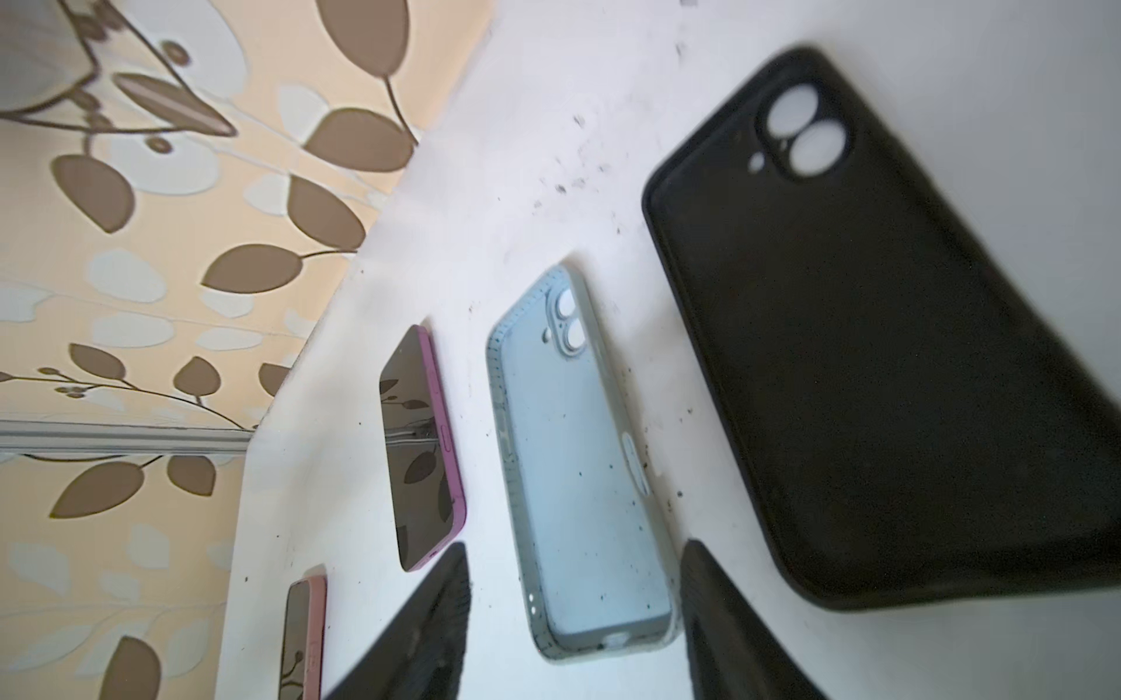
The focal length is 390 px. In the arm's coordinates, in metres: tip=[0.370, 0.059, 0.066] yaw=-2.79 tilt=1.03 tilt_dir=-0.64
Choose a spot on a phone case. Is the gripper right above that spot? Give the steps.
Phone case: at (597, 562)
Where the gripper would land: (681, 541)
Error right in the picture ≈ -0.040 m
Error up in the picture ≈ -0.010 m
Picture right, in the arm's axes = (cos(yaw), sin(yaw)) = (cos(-2.79), sin(-2.79)) = (-0.939, -0.344)
Picture up, in the arm's axes = (-sin(yaw), cos(yaw)) = (0.344, -0.939)
Move = error right × picture right + error up × picture up = -0.040 × (-0.939, -0.344) + (-0.010) × (0.344, -0.939) = (0.034, 0.023) m
Target = tip + move = (0.370, 0.059) + (0.034, 0.023) = (0.404, 0.082) m
Distance to move = √(0.034² + 0.023²) = 0.041 m
Lined up (within 0.02 m)? 0.041 ≥ 0.02, so no
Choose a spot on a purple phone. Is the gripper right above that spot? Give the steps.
Purple phone: at (426, 487)
Where the gripper would land: (681, 541)
Error right in the picture ≈ -0.169 m
Error up in the picture ≈ 0.017 m
Picture right, in the arm's axes = (cos(yaw), sin(yaw)) = (cos(-2.79), sin(-2.79)) = (-0.939, -0.344)
Picture up, in the arm's axes = (-sin(yaw), cos(yaw)) = (0.344, -0.939)
Move = error right × picture right + error up × picture up = -0.169 × (-0.939, -0.344) + 0.017 × (0.344, -0.939) = (0.165, 0.042) m
Target = tip + move = (0.370, 0.059) + (0.165, 0.042) = (0.535, 0.101) m
Distance to move = √(0.165² + 0.042²) = 0.170 m
Lined up (within 0.02 m)? 0.170 ≥ 0.02, so no
